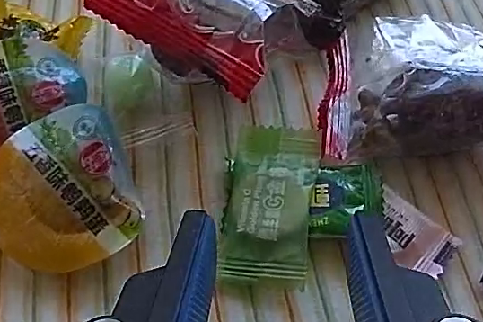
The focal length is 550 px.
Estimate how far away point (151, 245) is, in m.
0.14
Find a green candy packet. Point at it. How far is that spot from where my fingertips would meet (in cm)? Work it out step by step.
Where the fingertips would meet: pixel (280, 228), depth ≈ 13.1 cm
Green candy packet: pixel (274, 167), depth ≈ 15.3 cm
Forward = object depth − fingertip depth = 15.3 − 13.1 = 2.2 cm
Right of the fingertips ≈ -0.2 cm
Down from the fingertips ≈ -1.2 cm
Distance = √(forward² + right² + down²) = √(2.2² + (-0.2)² + (-1.2)²) = 2.5 cm
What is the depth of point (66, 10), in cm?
18.4
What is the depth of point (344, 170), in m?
0.16
